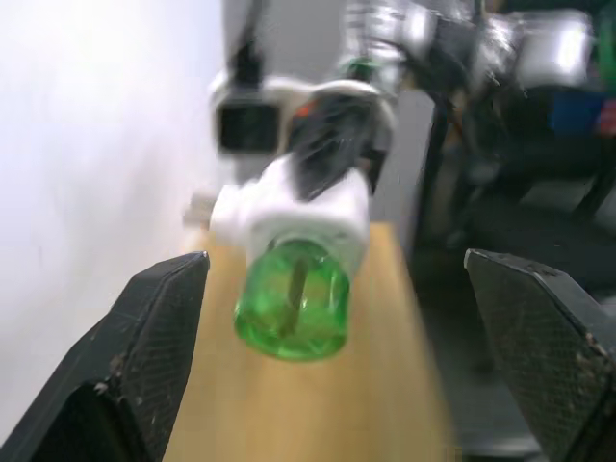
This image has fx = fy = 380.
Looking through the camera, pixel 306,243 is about 13.9 cm away.
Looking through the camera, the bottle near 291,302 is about 12.1 cm away.
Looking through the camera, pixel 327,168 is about 15.1 cm away.
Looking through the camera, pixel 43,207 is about 25.2 cm away.
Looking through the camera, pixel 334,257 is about 14.0 cm away.
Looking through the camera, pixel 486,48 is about 30.1 cm away.
